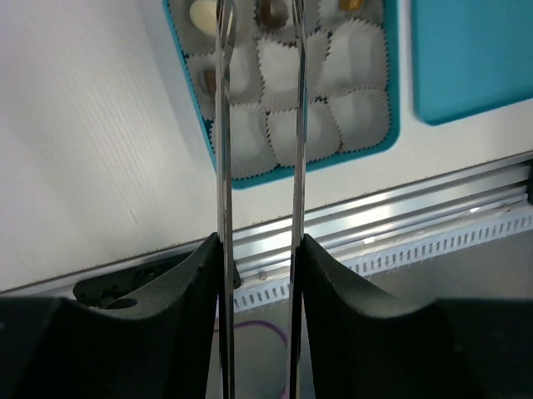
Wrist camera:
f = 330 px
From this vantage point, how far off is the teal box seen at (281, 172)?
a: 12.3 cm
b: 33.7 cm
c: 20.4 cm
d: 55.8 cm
b
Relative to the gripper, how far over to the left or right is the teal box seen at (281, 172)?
2.0 cm to the right
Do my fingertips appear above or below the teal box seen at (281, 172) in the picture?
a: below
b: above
a
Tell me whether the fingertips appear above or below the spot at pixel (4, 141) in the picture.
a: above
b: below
b
